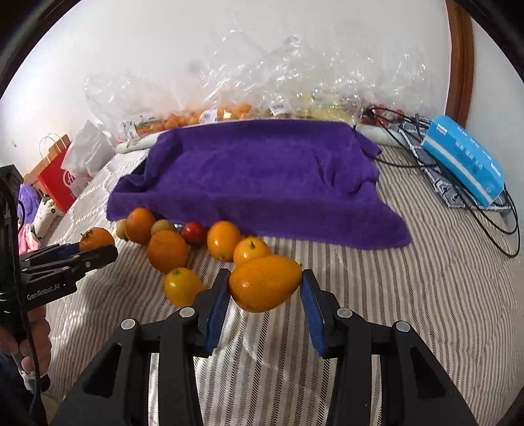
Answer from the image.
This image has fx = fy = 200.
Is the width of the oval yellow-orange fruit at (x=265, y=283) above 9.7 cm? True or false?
False.
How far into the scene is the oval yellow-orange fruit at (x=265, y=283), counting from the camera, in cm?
The oval yellow-orange fruit at (x=265, y=283) sits about 10 cm away.
